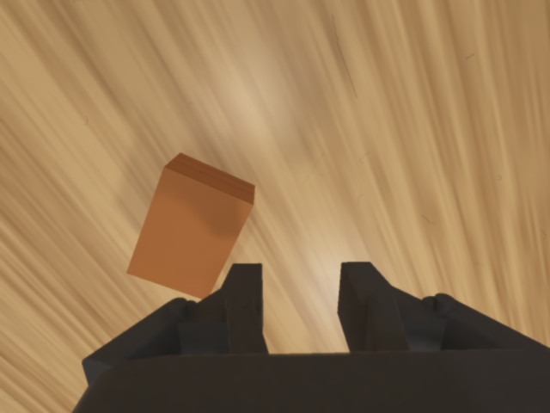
Estimate the distance from the fingertips to the block. Roughly is fine. The separation between the fingertips and the block measures 2 in.
Estimate the distance from the fingertips to the spot at pixel (460, 45). Roughly is fine. The distance from the fingertips to the spot at pixel (460, 45) is 4 in.
up or down in the cam view to aim at the spot at pixel (216, 131) In the wrist camera image, pointing straight at the spot at pixel (216, 131) requires the gripper to move up.
Does the spot at pixel (216, 131) lie on the left-hand or right-hand side of the gripper? To center on the spot at pixel (216, 131), the arm must translate left.
Still short of the spot at pixel (106, 248) after the jaws advance 0.88 in straight ahead? Write 1 for yes and 0 for no. 1
Suppose you drive the end effector forward by 3 in. Would you still come up short of the spot at pixel (216, 131)? Write 1 for yes and 0 for no. 0
